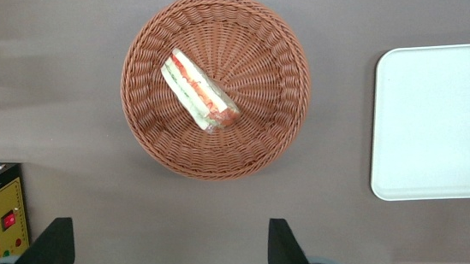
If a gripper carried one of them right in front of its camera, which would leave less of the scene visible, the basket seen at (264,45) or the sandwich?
the basket
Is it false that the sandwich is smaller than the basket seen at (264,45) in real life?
no
